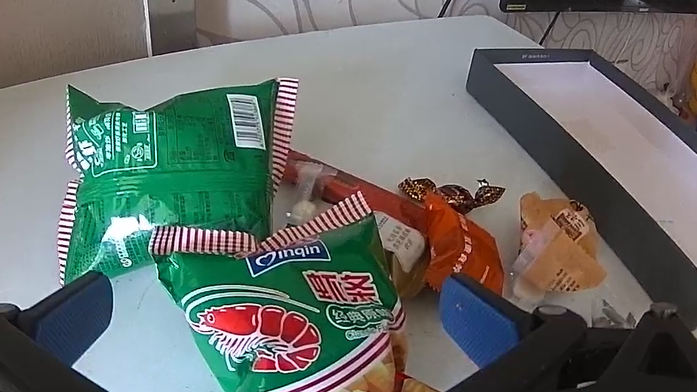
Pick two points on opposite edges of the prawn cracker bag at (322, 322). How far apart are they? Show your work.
Physical size ≈ 8.2 cm
Opposite edges: (197, 345), (402, 308)
Size in the image = √((402 - 197)² + (345 - 308)²) = 208 px
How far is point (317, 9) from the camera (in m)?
0.661
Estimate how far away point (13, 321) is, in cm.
9.5
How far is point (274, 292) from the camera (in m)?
0.178
